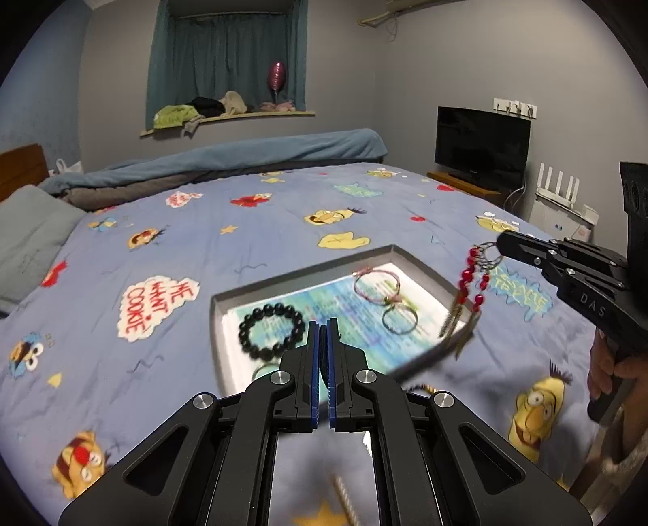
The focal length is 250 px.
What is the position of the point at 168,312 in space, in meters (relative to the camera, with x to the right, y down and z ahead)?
(-0.231, 0.067, 0.316)

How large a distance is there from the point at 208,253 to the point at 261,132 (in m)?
1.97

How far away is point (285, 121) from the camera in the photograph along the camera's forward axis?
2014 millimetres

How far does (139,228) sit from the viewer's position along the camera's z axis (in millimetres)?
570

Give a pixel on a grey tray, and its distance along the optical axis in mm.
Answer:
(301, 277), 354 mm

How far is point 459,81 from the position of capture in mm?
1270

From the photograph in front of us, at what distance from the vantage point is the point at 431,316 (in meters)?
0.31

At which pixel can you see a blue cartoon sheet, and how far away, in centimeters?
(202, 242), 50.0 centimeters

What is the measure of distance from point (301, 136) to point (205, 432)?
1.32 meters

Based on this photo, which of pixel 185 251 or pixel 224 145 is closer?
pixel 185 251

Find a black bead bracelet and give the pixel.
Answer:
(270, 331)

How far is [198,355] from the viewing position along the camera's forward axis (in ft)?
0.85

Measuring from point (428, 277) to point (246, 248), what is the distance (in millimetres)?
336

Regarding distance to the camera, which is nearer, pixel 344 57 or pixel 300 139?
pixel 300 139

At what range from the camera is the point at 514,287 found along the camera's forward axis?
1.127ft

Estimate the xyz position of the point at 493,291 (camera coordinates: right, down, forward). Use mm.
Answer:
(277, 39, 339)

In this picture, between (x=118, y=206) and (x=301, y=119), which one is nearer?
(x=118, y=206)

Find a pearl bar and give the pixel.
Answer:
(348, 500)

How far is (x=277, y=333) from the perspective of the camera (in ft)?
0.96

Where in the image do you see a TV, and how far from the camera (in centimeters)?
(481, 146), 119.5 centimeters

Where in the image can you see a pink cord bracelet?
(376, 285)

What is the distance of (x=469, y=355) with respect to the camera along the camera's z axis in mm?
244

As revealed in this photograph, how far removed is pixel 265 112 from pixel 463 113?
1668 mm
